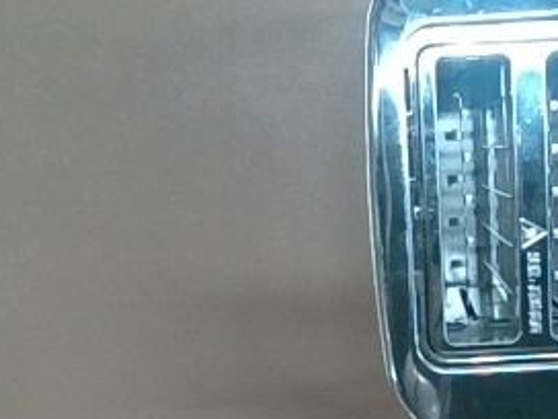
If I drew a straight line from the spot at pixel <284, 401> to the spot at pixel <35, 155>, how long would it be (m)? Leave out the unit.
0.252
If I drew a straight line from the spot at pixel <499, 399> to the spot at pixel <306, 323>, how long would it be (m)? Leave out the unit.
0.218
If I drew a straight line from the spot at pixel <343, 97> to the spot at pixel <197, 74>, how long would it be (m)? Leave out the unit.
0.104
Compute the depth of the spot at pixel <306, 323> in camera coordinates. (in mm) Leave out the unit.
576
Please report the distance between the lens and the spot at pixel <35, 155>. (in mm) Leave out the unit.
595
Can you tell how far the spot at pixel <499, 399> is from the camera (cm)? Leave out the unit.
37.7
